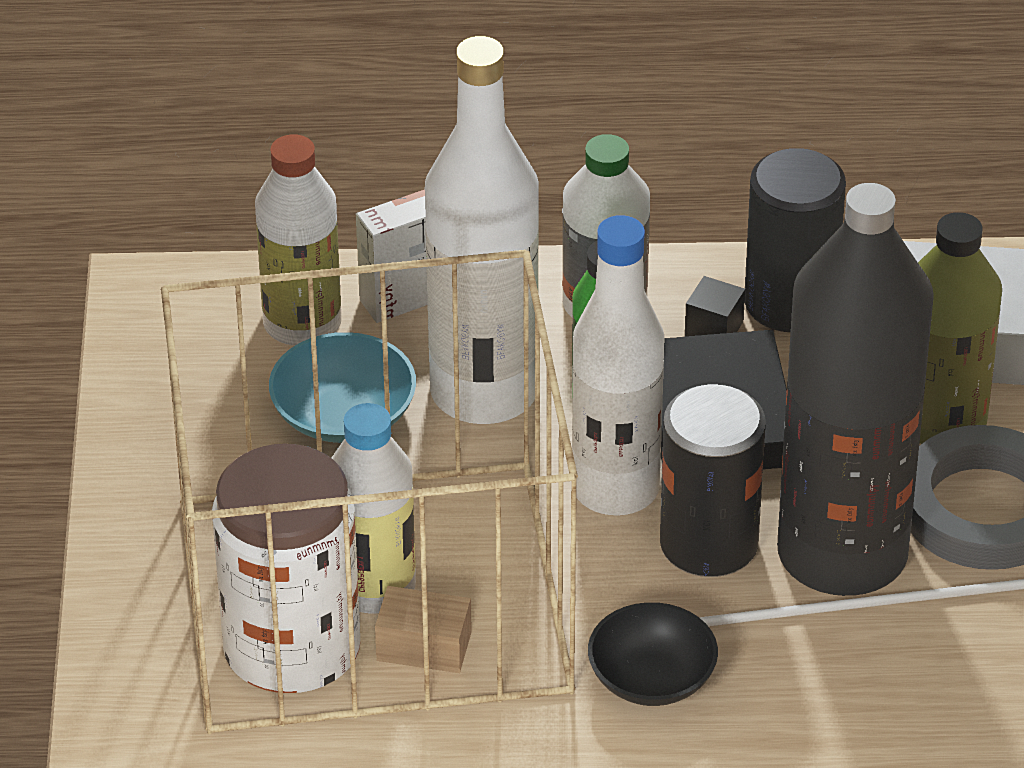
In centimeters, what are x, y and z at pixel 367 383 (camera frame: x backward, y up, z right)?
(-271.0, 0.0, -10.1)

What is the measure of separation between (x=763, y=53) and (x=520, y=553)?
5.466 ft

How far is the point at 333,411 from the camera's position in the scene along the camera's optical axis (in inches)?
105.96

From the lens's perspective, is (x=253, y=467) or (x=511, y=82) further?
(x=511, y=82)

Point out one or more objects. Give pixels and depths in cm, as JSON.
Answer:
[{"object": "jar", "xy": [295, 565], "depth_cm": 242.1}]

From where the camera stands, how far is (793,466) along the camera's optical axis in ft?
8.263

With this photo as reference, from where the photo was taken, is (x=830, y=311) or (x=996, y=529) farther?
(x=996, y=529)

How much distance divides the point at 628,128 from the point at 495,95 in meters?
1.579

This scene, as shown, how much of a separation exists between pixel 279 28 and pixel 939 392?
5.619ft

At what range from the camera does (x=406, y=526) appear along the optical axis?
2522 millimetres

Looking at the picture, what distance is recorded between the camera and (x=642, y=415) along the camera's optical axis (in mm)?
2564

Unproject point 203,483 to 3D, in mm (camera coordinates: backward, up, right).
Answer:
(-2648, -68, -210)

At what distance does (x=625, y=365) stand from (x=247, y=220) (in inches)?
59.33

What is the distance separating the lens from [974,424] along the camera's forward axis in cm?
266.3

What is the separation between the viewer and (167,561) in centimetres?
259.5

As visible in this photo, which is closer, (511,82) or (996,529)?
(996,529)

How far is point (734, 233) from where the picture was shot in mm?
3969

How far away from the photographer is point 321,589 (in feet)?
8.023
